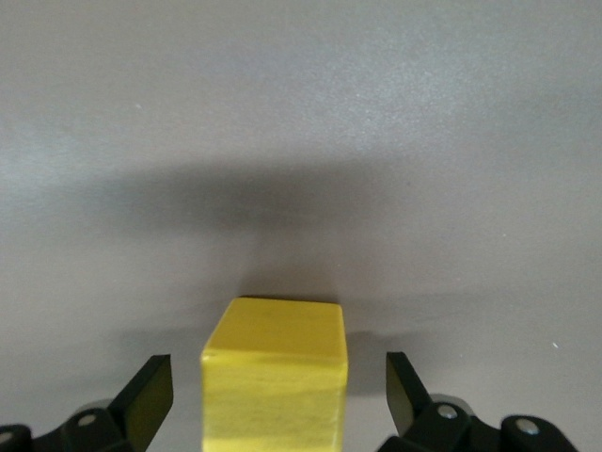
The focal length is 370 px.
Relative to the camera, is the point at (334, 233) nearer than the block at (274, 381)? Yes or no?
no
How far away does the point at (430, 234) sit from the point where this was shot? I need it in cm. Roughly is fine.
16 cm
How much distance lies between the point at (180, 355) and the block at (274, 381), point to point? I need it in cm. Roughly is fine.
7 cm
How far does the point at (275, 53) lie from the point of view of this shot? I need it in cm. Roughly is fine.
15 cm
Taking depth into account, what's the distance between the point at (490, 267) and the point at (275, 53)? I need it in cm. Roughly is fine.
13 cm
If I'm looking through this camera, how far away is the point at (180, 355)? I need it in cm. Roughly is fine.
18 cm
Work out how far the point at (490, 267) is from the camera's viewpoint. I need it in cm. Roughly is fine.
16 cm
Tell me the distance between the camera and the point at (270, 53). I need it in cm. Roughly is fine.
15 cm
